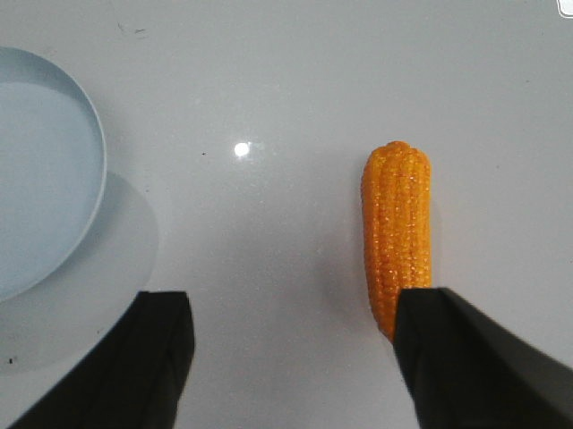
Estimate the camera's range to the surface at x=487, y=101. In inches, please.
14.1 in
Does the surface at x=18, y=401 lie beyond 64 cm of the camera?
no
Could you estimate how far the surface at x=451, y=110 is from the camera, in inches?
14.1 in
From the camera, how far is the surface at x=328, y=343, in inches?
11.7 in
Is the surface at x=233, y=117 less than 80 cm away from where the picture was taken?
yes
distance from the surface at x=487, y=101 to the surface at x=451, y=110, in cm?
2.9 cm
